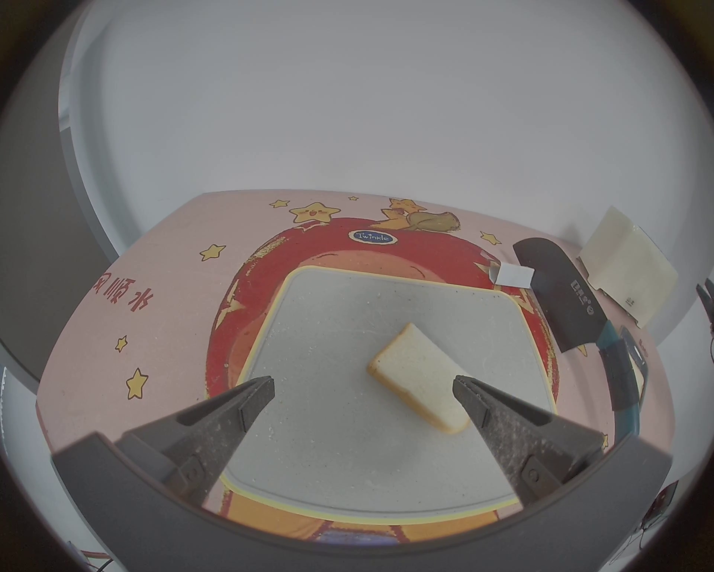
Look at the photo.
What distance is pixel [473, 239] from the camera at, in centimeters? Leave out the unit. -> 29.5
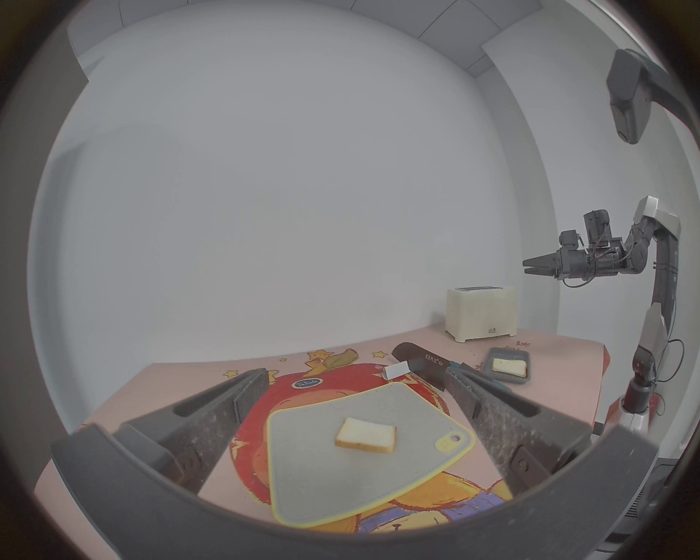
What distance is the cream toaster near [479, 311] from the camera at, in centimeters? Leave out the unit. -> 51.7
